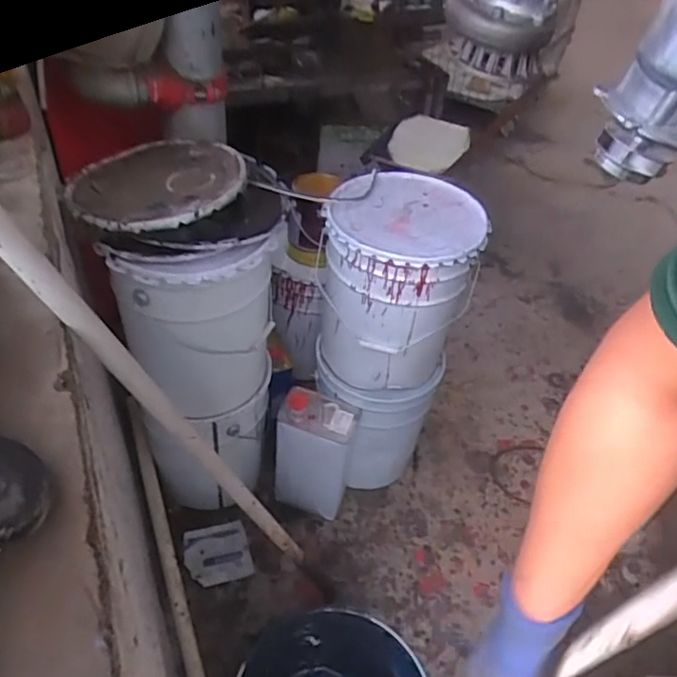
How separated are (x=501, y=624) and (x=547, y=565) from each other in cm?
8.8

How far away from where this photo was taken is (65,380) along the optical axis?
47.0cm

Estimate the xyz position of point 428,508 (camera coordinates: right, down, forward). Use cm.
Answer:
(22.2, 42.2, 145.6)

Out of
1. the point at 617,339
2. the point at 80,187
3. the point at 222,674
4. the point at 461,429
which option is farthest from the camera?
the point at 461,429

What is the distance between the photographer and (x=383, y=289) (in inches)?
40.88

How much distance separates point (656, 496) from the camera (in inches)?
16.71

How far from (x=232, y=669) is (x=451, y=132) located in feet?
5.96

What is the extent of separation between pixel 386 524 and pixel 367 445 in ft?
0.71

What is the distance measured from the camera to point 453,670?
46.79 inches

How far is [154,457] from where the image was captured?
51.07 inches

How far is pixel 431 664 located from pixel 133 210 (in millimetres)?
1047

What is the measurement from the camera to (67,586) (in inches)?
13.79

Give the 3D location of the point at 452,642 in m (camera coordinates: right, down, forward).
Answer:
(0.238, 0.633, 1.224)

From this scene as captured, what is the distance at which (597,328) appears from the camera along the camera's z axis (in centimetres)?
195.5

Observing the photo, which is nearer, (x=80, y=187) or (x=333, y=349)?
(x=80, y=187)

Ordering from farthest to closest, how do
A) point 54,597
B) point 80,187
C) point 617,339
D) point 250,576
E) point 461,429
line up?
1. point 461,429
2. point 250,576
3. point 80,187
4. point 617,339
5. point 54,597

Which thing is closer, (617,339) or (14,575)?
(14,575)

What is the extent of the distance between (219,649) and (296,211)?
985 mm

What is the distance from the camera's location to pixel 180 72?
41.57 inches

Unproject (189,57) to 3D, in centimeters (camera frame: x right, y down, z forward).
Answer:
(-26.4, -49.7, 103.7)

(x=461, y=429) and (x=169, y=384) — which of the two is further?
(x=461, y=429)

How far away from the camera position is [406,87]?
7.288 ft

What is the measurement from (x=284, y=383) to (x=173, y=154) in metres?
0.59
